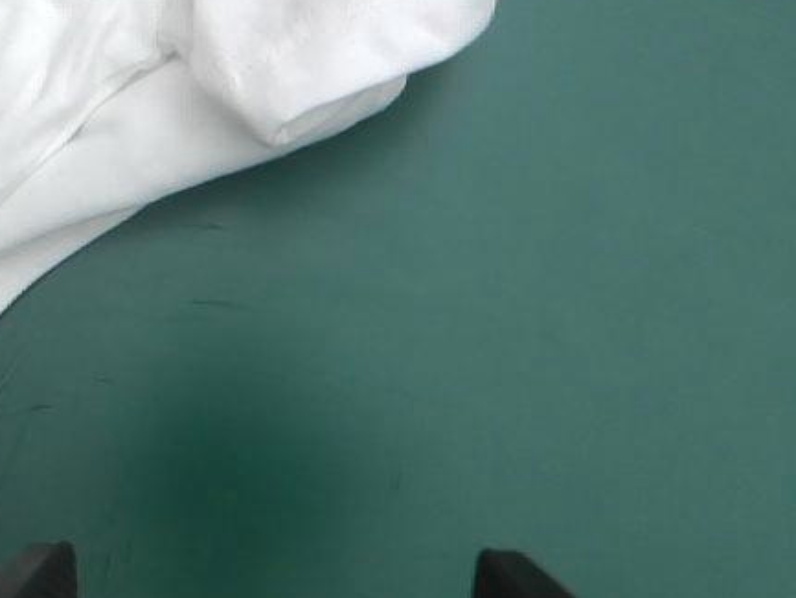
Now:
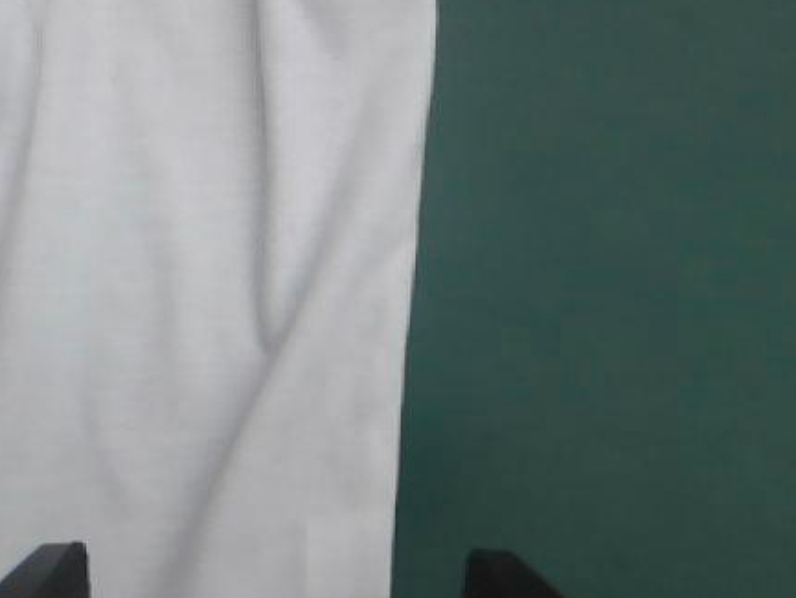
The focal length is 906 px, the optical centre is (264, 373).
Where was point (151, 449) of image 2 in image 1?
out of view
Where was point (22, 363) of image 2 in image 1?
out of view
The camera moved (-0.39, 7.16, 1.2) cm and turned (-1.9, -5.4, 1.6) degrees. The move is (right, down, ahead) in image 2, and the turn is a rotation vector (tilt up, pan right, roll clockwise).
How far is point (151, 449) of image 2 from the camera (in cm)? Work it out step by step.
Same point in image 1: out of view, so can't triangulate
Depth ≈ 24.8 cm
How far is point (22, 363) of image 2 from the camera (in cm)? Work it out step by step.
Same point in image 1: out of view, so can't triangulate
Depth ≈ 24.9 cm
